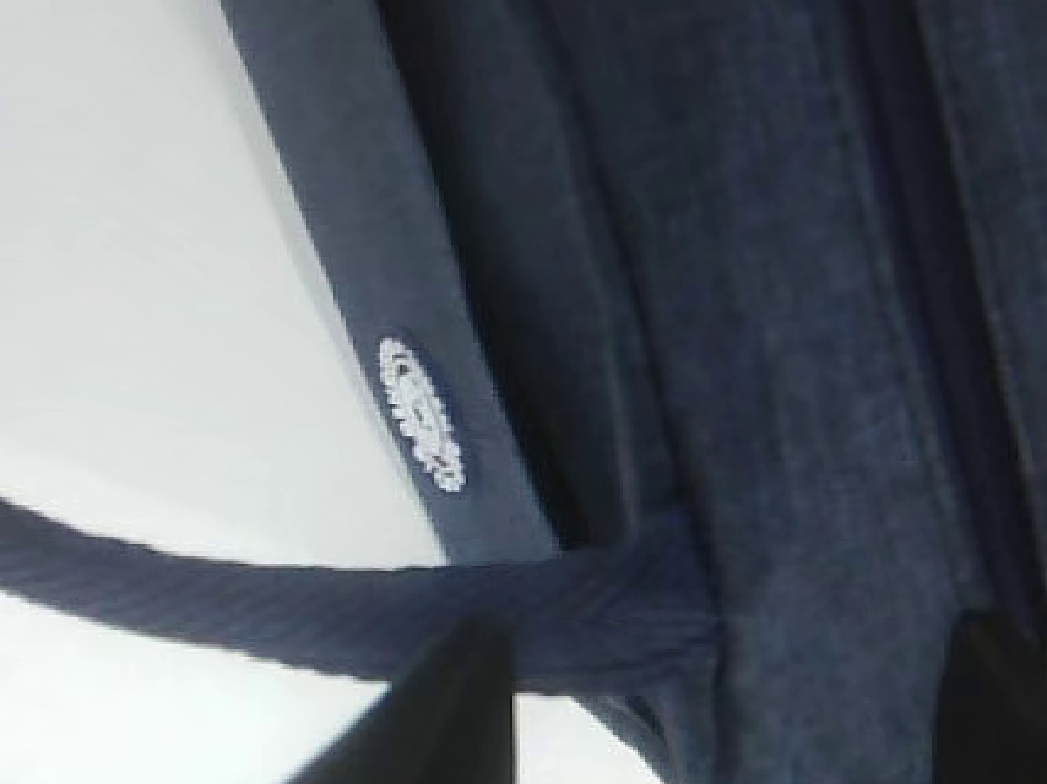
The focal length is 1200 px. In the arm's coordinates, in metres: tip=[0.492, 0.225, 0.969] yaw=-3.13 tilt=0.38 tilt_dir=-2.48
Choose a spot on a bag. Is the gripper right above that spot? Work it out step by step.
Bag: pixel (861, 300)
Going straight down, the gripper lands at: (703, 697)
Error right in the image ≈ 0.022 m
Error up in the image ≈ 0.042 m
Image right, in the arm's axes = (cos(yaw), sin(yaw)) = (cos(-3.13), sin(-3.13)) = (-1.000, -0.012)
Image up, in the arm's axes = (-sin(yaw), cos(yaw)) = (0.012, -1.000)
Move = error right × image right + error up × image up = 0.022 × (-1.000, -0.012) + 0.042 × (0.012, -1.000) = (-0.021, -0.042) m
New position = tip + move = (0.492, 0.225) + (-0.021, -0.042) = (0.471, 0.183) m
Length of the move = √((-0.021)² + (-0.042)²) = 0.047 m
Lined up (within 0.02 m)? 0.047 ≥ 0.02, so no
